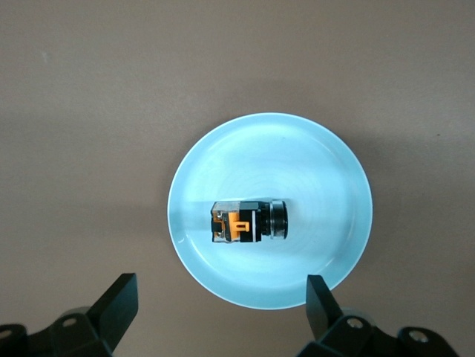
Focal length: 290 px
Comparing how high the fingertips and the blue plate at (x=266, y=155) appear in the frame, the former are lower.
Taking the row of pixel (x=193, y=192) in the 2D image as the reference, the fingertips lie below it.
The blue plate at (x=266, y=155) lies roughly 13.6 centimetres from the fingertips.
